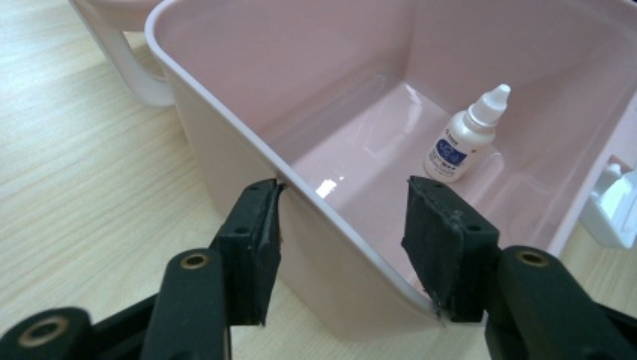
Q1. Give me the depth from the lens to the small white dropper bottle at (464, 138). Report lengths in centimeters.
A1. The depth is 21.0 centimeters.

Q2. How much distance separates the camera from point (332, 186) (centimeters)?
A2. 23.5 centimeters, roughly.

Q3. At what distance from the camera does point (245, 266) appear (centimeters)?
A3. Depth: 6.9 centimeters.

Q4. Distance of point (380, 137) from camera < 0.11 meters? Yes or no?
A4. No.

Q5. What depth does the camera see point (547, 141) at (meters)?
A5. Around 0.230 meters.

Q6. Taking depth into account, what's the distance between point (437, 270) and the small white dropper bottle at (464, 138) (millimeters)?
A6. It's about 155 millimeters.

